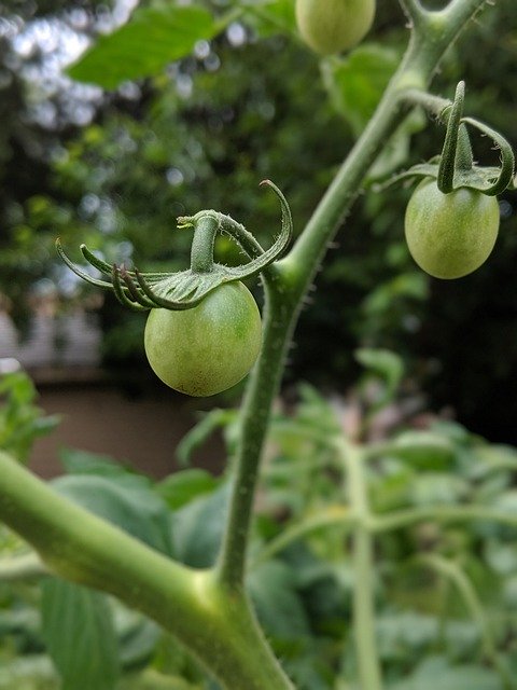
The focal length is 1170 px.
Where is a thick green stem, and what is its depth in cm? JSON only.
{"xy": [256, 422], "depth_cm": 21.1}
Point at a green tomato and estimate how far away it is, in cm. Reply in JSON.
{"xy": [206, 342], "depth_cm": 15.8}
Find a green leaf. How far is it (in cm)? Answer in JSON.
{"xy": [144, 44], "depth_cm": 29.1}
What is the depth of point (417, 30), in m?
0.21
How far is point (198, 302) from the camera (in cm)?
15.8
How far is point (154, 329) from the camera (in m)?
0.16
